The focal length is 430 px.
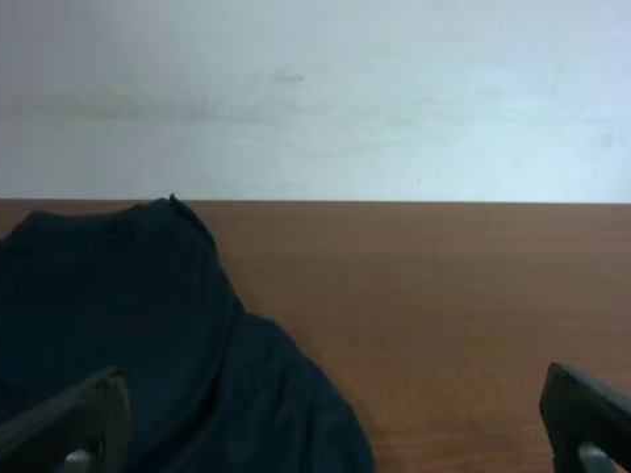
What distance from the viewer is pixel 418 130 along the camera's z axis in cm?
58.2

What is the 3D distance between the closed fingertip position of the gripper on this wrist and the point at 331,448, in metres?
0.197

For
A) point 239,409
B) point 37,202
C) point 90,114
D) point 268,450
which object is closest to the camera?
point 268,450

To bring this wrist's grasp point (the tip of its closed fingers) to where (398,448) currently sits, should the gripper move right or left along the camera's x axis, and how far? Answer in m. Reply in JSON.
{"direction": "right", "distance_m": 0.052}

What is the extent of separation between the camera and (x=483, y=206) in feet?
2.026

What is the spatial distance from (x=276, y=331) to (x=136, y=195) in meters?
0.392

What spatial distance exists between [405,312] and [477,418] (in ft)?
0.411

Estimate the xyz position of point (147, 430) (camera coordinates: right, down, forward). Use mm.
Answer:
(-107, 124, 277)

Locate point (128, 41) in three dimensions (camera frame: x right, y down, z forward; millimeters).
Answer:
(-229, -240, 534)

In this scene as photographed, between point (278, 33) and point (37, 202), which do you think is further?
point (37, 202)

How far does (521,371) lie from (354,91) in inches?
15.35

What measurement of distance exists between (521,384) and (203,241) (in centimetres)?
34.2

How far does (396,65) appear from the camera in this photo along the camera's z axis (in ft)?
1.772

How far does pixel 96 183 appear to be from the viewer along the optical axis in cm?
62.9

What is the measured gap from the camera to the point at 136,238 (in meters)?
0.478

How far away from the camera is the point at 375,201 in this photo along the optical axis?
0.634 metres

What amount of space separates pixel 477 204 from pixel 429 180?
84 mm

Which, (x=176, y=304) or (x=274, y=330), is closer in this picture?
(x=274, y=330)

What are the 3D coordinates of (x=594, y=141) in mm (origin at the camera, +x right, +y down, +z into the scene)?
(399, -136, 584)

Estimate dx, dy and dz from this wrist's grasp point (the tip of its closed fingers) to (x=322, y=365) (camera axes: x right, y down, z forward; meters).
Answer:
(0.002, 0.072, 0.256)

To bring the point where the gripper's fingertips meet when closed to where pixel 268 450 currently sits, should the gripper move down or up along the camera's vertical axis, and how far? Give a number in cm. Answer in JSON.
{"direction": "down", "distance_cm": 9.9}

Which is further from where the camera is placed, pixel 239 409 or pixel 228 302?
pixel 228 302

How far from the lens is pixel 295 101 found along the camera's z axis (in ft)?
1.859

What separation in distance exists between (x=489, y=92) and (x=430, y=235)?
20.9 centimetres

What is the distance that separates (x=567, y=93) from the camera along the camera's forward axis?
0.553 meters

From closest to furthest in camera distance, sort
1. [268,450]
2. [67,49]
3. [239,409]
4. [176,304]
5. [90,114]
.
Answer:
[268,450] < [239,409] < [176,304] < [67,49] < [90,114]

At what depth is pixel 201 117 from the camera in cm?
57.9
